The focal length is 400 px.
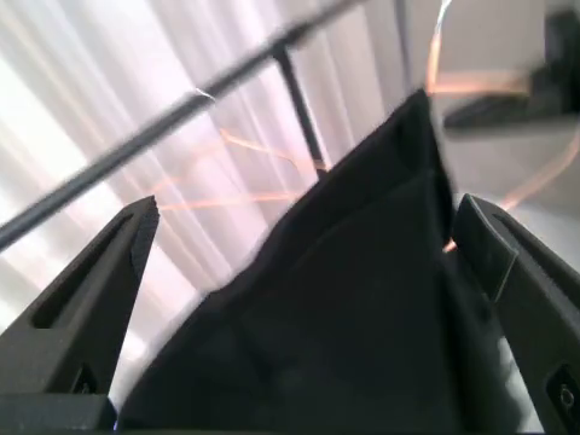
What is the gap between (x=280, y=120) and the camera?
140.9 cm

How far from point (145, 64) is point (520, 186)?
5.045 feet

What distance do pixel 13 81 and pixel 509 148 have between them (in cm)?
168.8

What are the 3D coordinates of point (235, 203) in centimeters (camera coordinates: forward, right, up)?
(138.4, -19.2, 4.8)

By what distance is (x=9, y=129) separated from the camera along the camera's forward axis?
0.861 m

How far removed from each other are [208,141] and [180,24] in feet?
1.121

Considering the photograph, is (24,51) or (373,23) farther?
(373,23)

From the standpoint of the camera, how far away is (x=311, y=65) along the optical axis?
140.9 centimetres

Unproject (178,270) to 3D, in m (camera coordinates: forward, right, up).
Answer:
(1.319, -0.375, -0.178)

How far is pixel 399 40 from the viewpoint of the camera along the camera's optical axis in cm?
170.3

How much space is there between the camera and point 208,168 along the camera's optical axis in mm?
1270

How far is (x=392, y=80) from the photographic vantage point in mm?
1748

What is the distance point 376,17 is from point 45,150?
1290 mm

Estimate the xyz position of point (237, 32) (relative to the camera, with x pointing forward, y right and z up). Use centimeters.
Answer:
(117.0, -15.6, 55.2)

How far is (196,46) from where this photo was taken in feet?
3.597

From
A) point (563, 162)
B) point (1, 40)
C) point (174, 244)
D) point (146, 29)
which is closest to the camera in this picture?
point (1, 40)

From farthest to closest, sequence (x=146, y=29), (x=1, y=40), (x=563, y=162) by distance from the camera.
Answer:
(x=563, y=162) > (x=146, y=29) > (x=1, y=40)

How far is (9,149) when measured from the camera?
87.6 centimetres

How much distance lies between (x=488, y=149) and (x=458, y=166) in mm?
169

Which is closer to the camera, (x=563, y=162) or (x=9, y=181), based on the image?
(x=9, y=181)

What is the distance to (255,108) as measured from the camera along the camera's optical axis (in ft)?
4.330

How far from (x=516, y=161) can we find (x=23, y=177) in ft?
5.700

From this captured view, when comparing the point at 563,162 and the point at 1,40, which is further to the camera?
the point at 563,162
